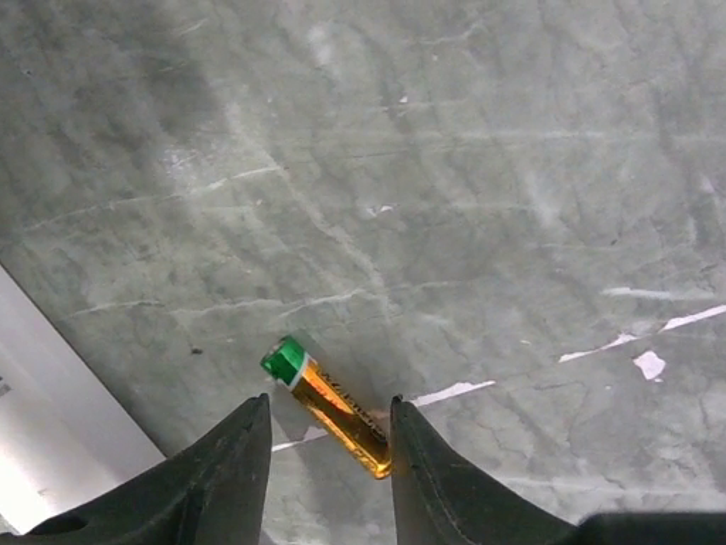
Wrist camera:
[INFO] remaining stroke from the fingertips to the orange-gold battery: 0.010m
